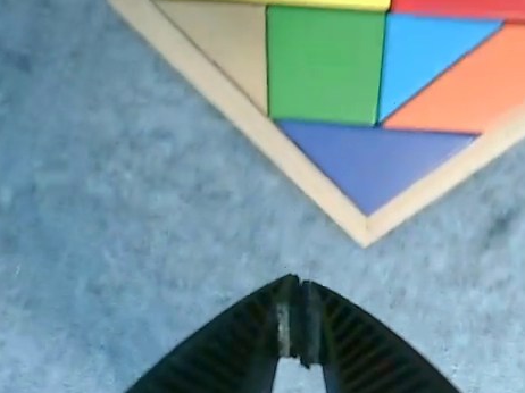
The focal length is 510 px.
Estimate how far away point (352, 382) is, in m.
0.094
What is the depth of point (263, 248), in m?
0.207
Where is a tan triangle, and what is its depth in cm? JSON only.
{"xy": [223, 31], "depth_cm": 15.8}
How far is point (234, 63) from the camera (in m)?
0.162
